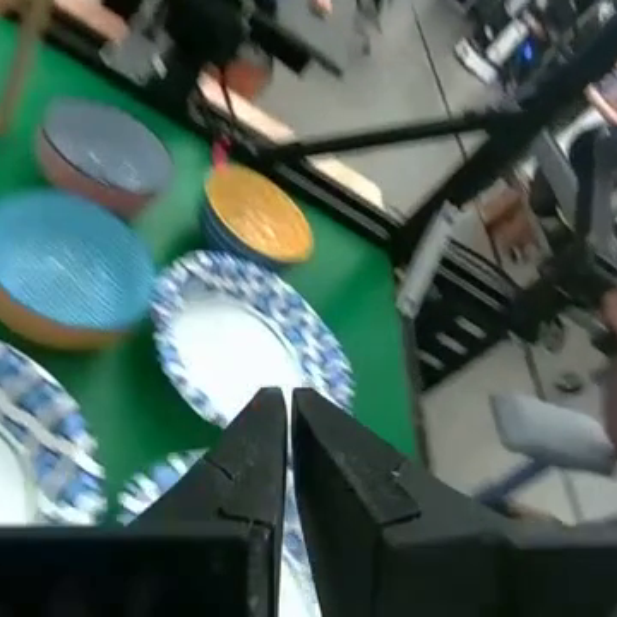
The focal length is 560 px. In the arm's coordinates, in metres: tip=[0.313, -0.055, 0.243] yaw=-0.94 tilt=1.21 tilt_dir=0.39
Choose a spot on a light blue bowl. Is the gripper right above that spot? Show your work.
Light blue bowl: pixel (64, 256)
Where the gripper would land: below the picture
Error right in the picture ≈ -0.031 m
Error up in the picture ≈ 0.256 m
Picture right, in the arm's axes = (cos(yaw), sin(yaw)) = (cos(-0.94), sin(-0.94)) = (0.590, -0.808)
Picture up, in the arm's axes = (-sin(yaw), cos(yaw)) = (0.808, 0.590)
Move = error right × picture right + error up × picture up = -0.031 × (0.590, -0.808) + 0.256 × (0.808, 0.590) = (0.189, 0.176) m
Goal = tip + move = (0.313, -0.055) + (0.189, 0.176) = (0.502, 0.121) m
Distance to move = √(0.189² + 0.176²) = 0.258 m
Lined up (within 0.02 m)? 0.258 ≥ 0.02, so no
